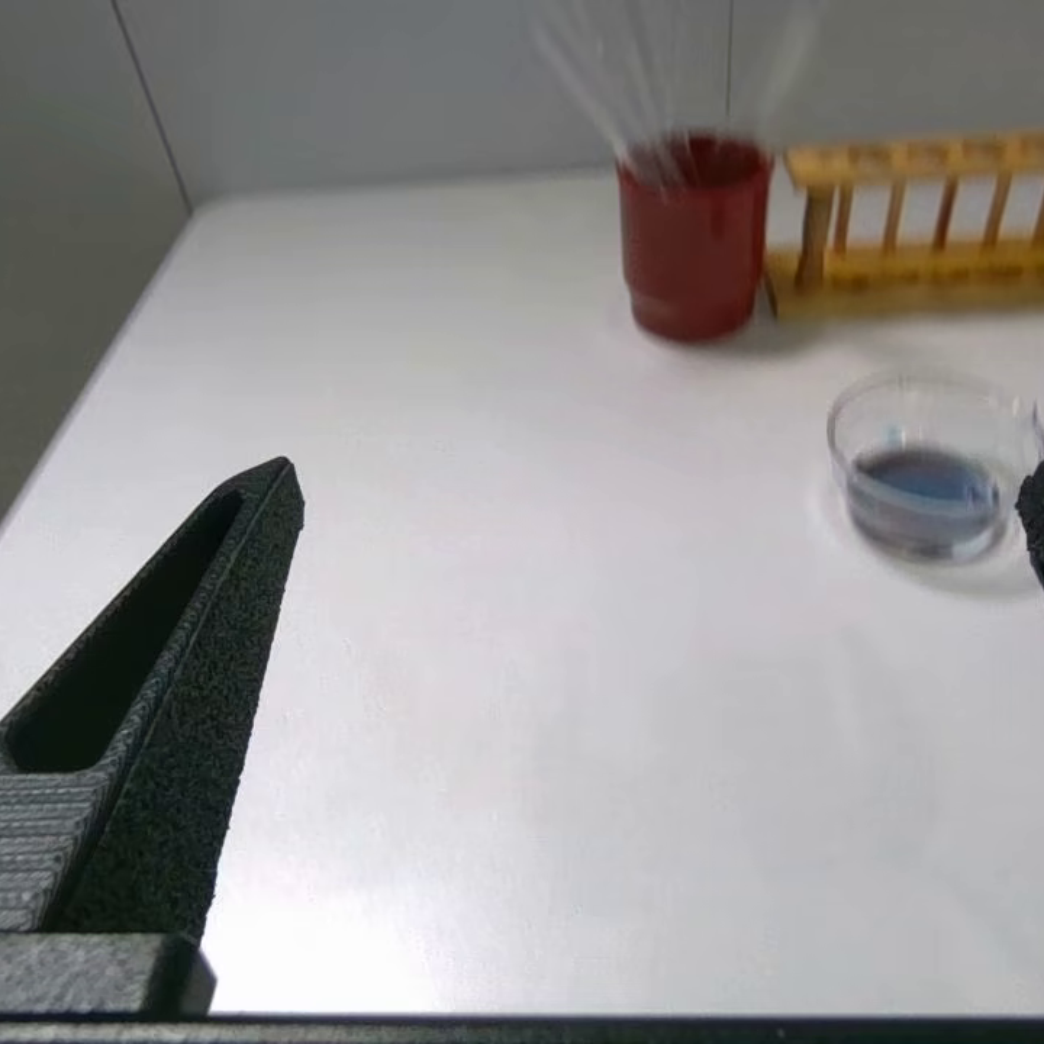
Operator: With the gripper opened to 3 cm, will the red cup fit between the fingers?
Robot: No.
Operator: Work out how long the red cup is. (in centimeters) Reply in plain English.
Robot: The maximum extent of the red cup is roughly 11.1 cm.
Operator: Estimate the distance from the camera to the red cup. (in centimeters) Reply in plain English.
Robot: The image puts the red cup at a depth of 46.5 cm.
